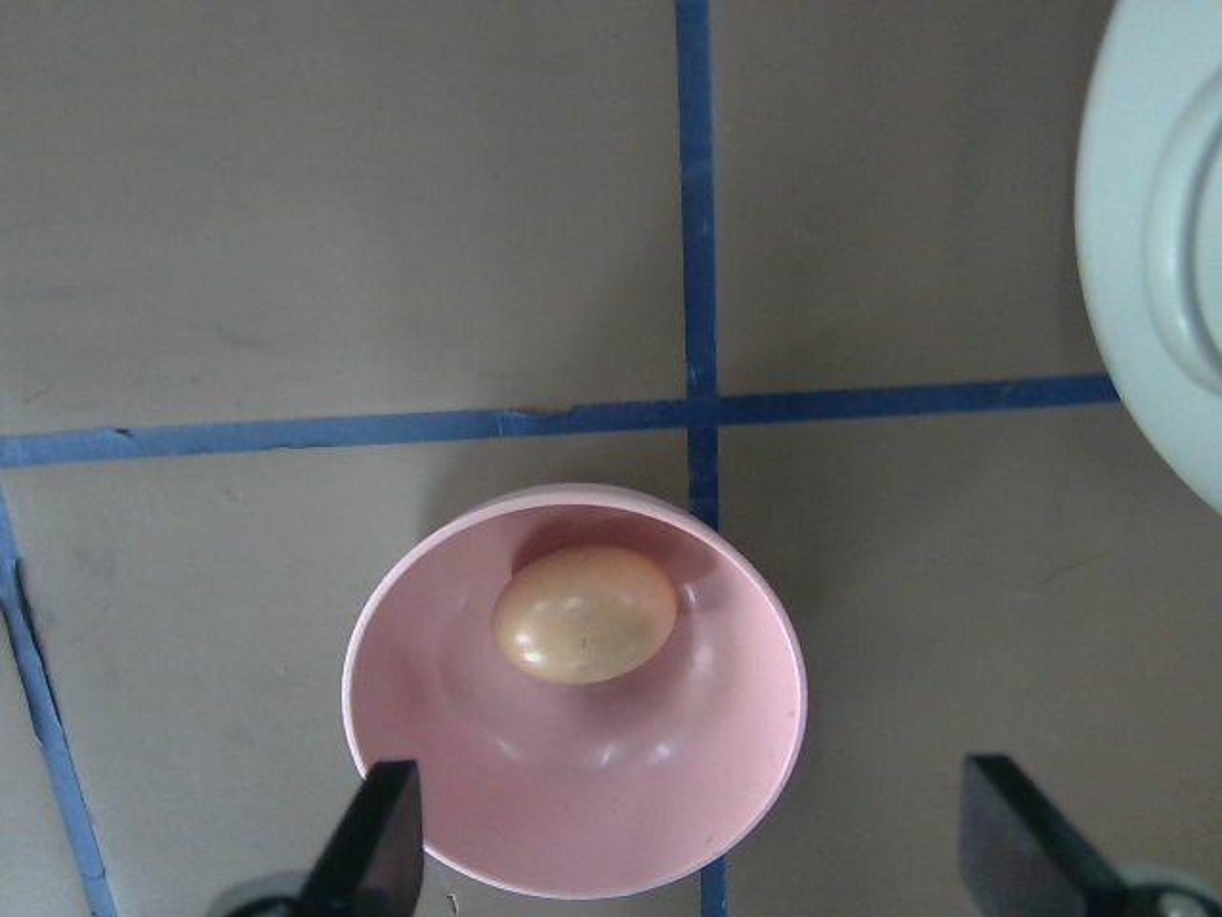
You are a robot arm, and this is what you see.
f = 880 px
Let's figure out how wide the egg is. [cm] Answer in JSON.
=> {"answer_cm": 5.7}
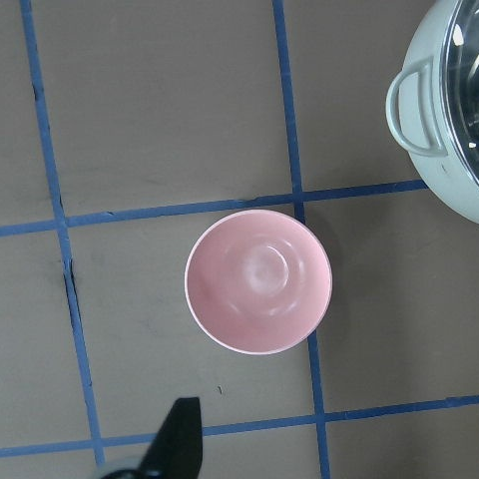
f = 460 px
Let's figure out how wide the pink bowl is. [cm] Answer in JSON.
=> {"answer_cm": 13.3}
